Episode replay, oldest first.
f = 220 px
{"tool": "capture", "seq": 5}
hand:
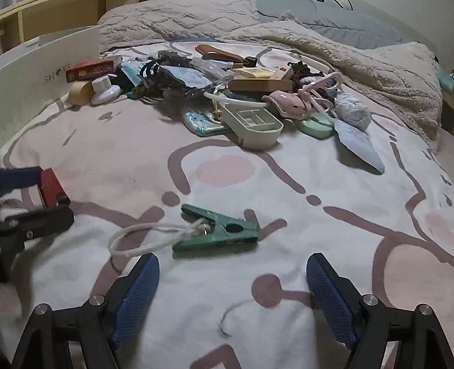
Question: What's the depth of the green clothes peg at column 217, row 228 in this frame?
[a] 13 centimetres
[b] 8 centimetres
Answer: [a]

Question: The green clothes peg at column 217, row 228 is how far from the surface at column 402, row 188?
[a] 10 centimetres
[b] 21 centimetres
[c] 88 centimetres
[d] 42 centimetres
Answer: [b]

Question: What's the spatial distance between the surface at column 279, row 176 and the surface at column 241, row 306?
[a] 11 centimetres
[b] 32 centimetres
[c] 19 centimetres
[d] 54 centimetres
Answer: [a]

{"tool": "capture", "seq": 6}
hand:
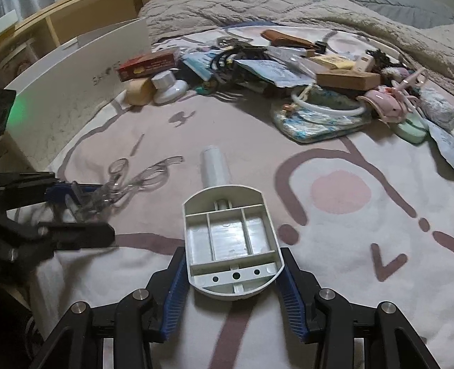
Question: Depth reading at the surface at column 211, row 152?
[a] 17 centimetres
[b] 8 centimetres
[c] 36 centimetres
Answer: [a]

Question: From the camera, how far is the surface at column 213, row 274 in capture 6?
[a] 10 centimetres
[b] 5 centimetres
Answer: [a]

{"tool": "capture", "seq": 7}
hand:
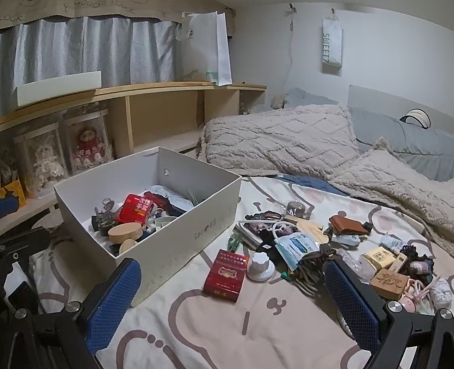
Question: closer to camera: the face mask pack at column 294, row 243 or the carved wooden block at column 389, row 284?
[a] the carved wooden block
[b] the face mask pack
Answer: [a]

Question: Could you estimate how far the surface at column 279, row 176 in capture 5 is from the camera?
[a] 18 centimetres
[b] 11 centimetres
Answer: [a]

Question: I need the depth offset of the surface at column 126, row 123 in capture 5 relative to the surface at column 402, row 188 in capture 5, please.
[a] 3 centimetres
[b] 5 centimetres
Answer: [b]

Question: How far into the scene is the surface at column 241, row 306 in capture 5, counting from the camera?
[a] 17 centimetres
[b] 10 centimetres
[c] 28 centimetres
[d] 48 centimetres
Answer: [b]

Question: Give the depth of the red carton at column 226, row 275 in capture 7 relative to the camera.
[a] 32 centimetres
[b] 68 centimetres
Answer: [a]

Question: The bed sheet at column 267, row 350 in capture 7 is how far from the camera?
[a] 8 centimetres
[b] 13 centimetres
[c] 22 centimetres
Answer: [c]

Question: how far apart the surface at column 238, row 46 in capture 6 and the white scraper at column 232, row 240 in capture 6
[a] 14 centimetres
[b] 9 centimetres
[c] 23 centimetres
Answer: [c]

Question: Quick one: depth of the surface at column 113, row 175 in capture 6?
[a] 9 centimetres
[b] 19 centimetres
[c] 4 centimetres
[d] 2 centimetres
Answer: [b]

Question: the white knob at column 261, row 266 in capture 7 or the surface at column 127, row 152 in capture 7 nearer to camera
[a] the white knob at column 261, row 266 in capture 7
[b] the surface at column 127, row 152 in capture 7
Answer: [a]

